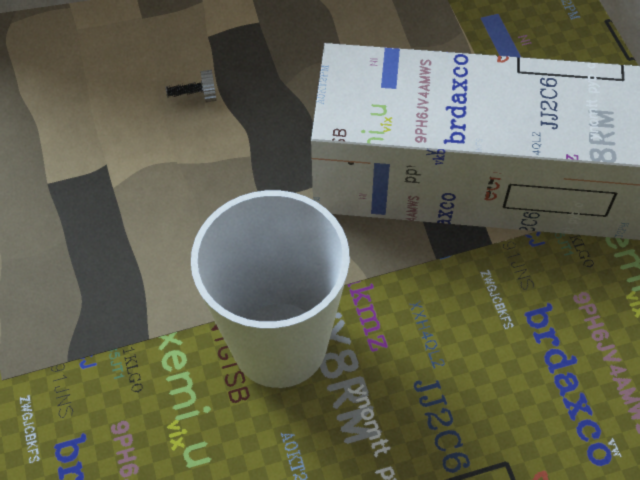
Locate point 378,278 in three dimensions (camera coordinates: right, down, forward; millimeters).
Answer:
(32, 21, 550)

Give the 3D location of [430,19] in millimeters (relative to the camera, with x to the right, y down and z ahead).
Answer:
(72, -144, 647)

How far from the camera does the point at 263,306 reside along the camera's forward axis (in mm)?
536

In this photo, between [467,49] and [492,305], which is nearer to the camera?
[492,305]

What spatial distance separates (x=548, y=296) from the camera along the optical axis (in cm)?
54.3

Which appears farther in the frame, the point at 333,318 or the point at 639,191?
the point at 639,191

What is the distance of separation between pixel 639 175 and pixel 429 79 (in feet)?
0.392

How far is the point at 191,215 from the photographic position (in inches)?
22.50

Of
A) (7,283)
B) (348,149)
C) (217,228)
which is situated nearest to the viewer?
(217,228)

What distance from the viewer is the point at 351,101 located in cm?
52.3

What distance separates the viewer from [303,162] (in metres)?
0.590

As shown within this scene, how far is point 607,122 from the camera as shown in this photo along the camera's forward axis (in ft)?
1.687

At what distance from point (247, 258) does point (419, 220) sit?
11.7cm

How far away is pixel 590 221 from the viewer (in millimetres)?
548

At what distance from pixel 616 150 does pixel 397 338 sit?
0.149 metres

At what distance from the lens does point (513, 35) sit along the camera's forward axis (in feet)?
2.098

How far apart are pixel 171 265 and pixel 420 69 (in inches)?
6.87
